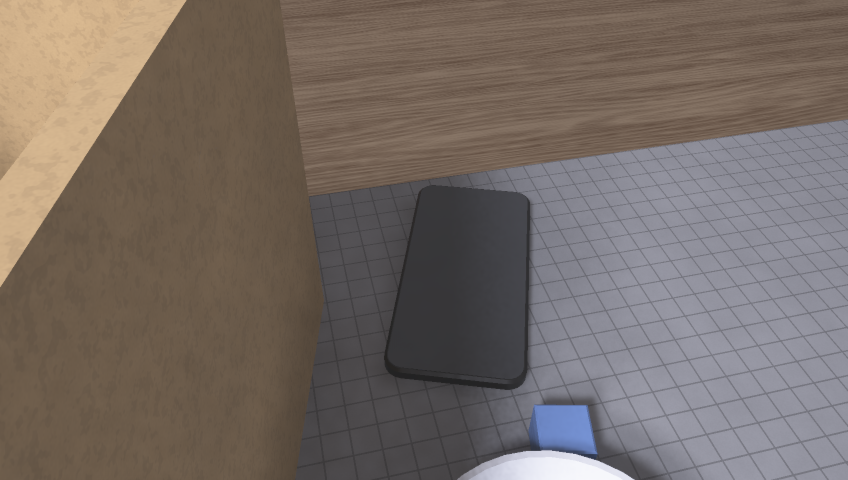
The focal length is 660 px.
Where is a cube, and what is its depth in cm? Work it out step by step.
Pixel: (562, 430)
Endpoints: (529, 432), (592, 432)
Span in the image = 592 − 529 = 63 px
True span ≈ 2.8 cm
Distance = focal length × true span / span in the image = 660 × 2.8 / 63 = 29.3 cm
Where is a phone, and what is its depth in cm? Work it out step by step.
Pixel: (464, 290)
Endpoints: (400, 278), (528, 292)
Span in the image = √((528 − 400)² + (292 − 278)²) = 129 px
True span ≈ 7.4 cm
Distance = focal length × true span / span in the image = 660 × 7.4 / 129 = 37.9 cm
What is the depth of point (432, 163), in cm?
157.8
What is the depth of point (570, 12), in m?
2.187
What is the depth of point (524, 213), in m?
0.427
